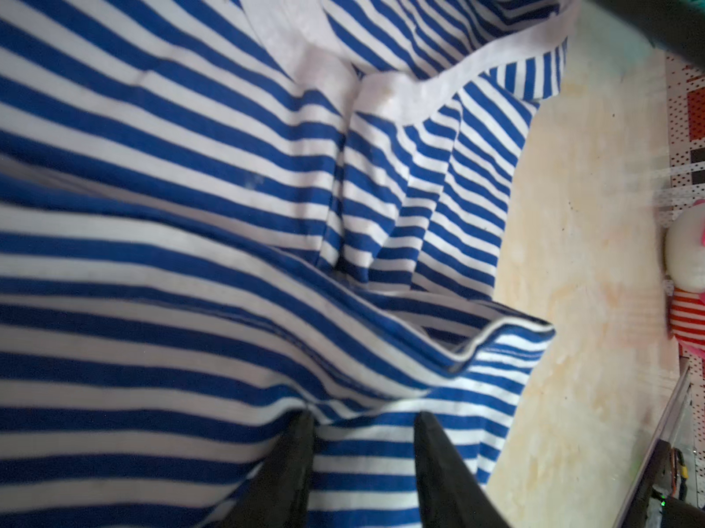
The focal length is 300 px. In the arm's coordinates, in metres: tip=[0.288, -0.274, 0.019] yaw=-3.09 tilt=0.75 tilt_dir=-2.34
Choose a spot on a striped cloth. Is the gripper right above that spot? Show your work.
Striped cloth: pixel (222, 182)
Going straight down, the gripper lands at: (357, 428)
Error right in the picture ≈ -0.039 m
Error up in the picture ≈ 0.071 m
Picture right, in the arm's axes = (cos(yaw), sin(yaw)) = (cos(-3.09), sin(-3.09)) = (-0.999, -0.052)
Picture up, in the arm's axes = (-sin(yaw), cos(yaw)) = (0.052, -0.999)
Move = error right × picture right + error up × picture up = -0.039 × (-0.999, -0.052) + 0.071 × (0.052, -0.999) = (0.043, -0.069) m
New position = tip + move = (0.288, -0.274) + (0.043, -0.069) = (0.331, -0.343) m
Distance to move = √(0.043² + (-0.069)²) = 0.081 m
Lined up (within 0.02 m)? 0.081 ≥ 0.02, so no
